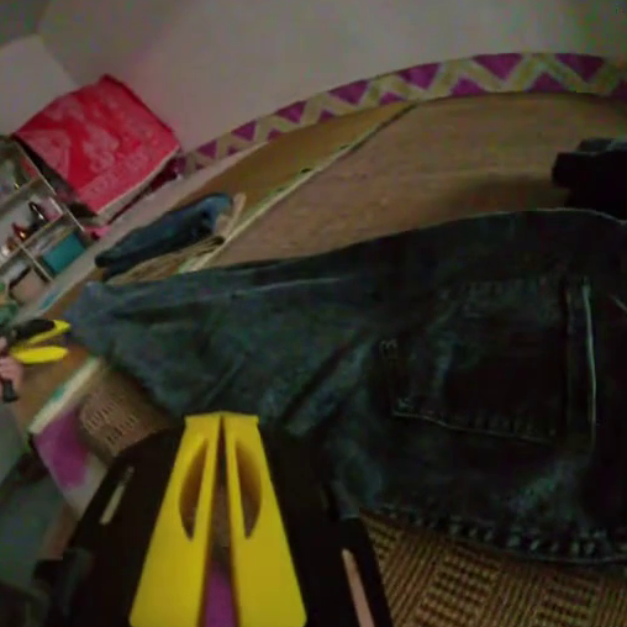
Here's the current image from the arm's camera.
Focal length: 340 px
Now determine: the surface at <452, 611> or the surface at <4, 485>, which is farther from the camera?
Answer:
The surface at <4, 485>, I'd say.
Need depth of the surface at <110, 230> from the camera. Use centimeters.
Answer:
Approximately 240.7 cm.
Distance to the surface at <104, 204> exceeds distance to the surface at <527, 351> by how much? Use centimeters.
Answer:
Roughly 208.0 cm farther from the camera.
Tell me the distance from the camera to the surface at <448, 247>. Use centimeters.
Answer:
Roughly 41.7 cm.
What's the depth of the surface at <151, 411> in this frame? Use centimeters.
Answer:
Roughly 42.6 cm.
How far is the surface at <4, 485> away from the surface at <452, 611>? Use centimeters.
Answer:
I'd say 300.8 cm.
